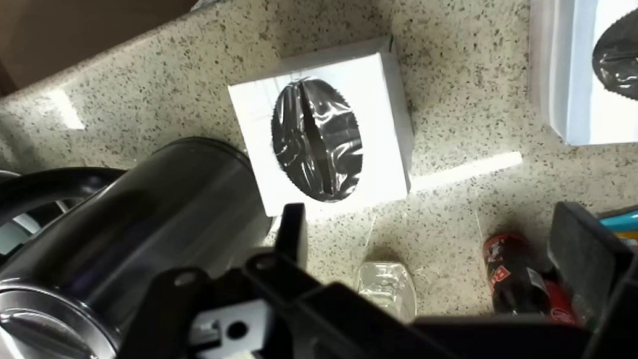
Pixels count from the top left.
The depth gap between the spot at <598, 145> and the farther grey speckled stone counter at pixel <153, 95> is 8.0 cm.
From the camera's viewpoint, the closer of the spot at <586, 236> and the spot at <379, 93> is the spot at <586, 236>.
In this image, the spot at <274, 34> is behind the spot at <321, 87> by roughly 12.3 cm.
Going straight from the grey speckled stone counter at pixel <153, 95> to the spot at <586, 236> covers 44.8 cm.
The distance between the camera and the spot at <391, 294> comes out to 46.6 cm.
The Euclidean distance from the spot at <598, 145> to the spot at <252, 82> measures 32.1 cm.
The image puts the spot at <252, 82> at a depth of 32.0 cm.
